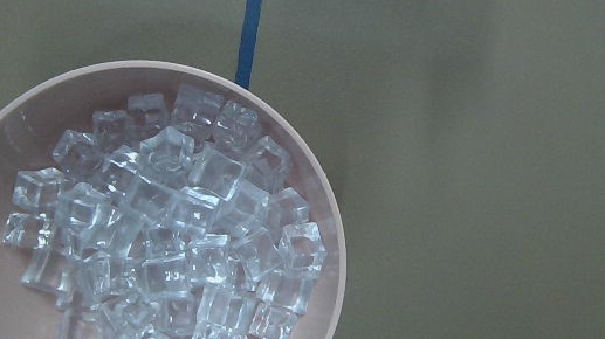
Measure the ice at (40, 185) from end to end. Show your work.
Physical span ≈ 2.6 cm
Edge pixels: (34, 213), (44, 168)
Span in the image = √((44 − 34)² + (213 − 168)²) = 46 px
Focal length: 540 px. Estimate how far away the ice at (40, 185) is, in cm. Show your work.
Distance = focal length × physical span ÷ span in the image = 540 × 2.6 ÷ 46 = 30.5 cm
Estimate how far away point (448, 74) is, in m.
0.37
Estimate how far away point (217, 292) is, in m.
0.31
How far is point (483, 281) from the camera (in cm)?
37.3
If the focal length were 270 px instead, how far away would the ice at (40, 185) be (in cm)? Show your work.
Distance = focal length × physical span ÷ span in the image = 270 × 2.6 ÷ 46 = 15.3 cm
